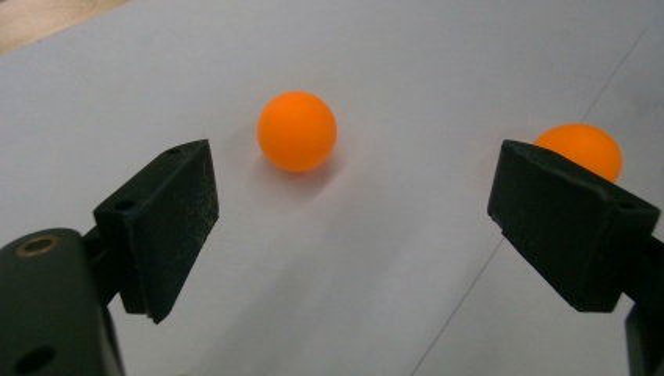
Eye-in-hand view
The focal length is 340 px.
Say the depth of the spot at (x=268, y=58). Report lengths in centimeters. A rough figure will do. 23 cm
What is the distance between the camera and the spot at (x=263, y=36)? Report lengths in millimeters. 239 mm
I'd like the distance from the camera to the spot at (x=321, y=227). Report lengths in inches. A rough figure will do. 7 in
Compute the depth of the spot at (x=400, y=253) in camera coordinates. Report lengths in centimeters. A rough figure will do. 16 cm
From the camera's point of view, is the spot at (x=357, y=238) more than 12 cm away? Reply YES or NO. YES
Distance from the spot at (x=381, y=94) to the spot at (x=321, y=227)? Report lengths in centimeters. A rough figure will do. 10 cm
